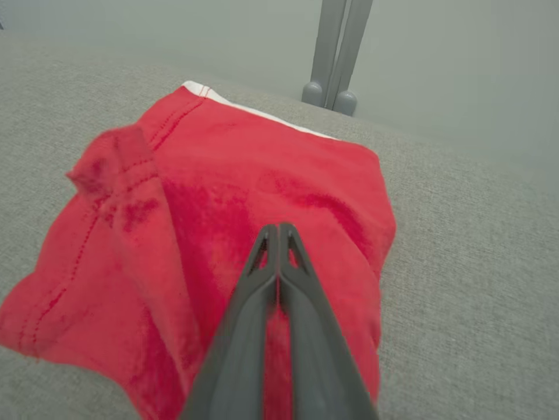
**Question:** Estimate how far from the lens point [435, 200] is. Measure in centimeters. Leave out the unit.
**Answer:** 21.2

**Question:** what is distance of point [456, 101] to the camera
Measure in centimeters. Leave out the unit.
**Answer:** 49.7

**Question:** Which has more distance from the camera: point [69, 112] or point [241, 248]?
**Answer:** point [69, 112]

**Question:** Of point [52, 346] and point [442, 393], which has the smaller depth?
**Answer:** point [52, 346]

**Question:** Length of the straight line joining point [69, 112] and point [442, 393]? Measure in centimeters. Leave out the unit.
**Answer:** 32.4

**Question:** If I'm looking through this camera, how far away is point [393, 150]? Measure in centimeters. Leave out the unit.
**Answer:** 25.5

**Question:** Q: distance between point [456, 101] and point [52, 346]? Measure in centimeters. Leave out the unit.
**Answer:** 60.1

